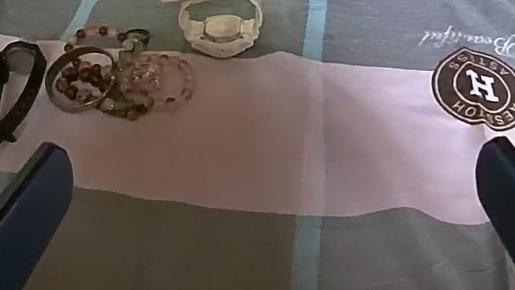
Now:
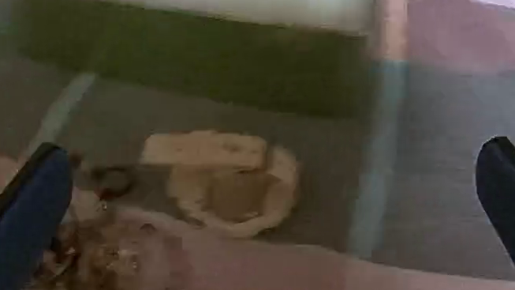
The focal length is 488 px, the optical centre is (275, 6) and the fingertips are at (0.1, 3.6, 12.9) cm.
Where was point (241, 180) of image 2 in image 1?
[228, 6]
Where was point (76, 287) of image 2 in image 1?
[118, 97]
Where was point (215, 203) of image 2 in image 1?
[210, 31]
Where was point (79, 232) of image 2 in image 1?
[116, 64]
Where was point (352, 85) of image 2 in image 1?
out of view
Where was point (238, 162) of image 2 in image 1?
out of view
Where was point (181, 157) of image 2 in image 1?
out of view
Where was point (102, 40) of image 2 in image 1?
out of view
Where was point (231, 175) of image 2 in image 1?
[222, 0]
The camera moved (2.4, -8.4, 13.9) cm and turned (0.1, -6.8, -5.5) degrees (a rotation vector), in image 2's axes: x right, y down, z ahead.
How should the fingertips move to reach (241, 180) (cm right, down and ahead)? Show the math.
Match in image 1: (228, 6)
Lens distortion: small
Without the rotation = (228, 6) rotated by (-0.1, 6.8, 5.5) degrees = (286, 5)
Parallax in y = 5 - 180 = -175 px
Pixels from centre = 5 - 6 = -1 px
Depth = (focal length * move down - pixels from centre * move ahead) / parallax = (488 * (-8.4) - (-1) * 13.9) / (-175) = (-4099.2 - (-13.9)) / (-175) = -4085.3 / (-175) = 23.3 cm
Right of the camera: about -1.7 cm
Down from the camera: about 8.7 cm
Offset = (right, down, depth) - fingertips = (-1.7, 8.7, 23.3) - (0.1, 3.6, 12.9) = (-1.8, 5.1, 10.4) cm
Is that point where the fingertips would close? no
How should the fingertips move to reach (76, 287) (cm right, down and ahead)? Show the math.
Match in image 1: (118, 97)
Lens distortion: too large to triangulate
Depth: about 20.4 cm
Right of the camera: about -10.2 cm
Down from the camera: about 14.4 cm
Offset = (right, down, depth) - fingertips = (-10.2, 14.4, 20.4) - (0.1, 3.6, 12.9) = (-10.3, 10.8, 7.5) cm
Is that point where the fingertips would close? no
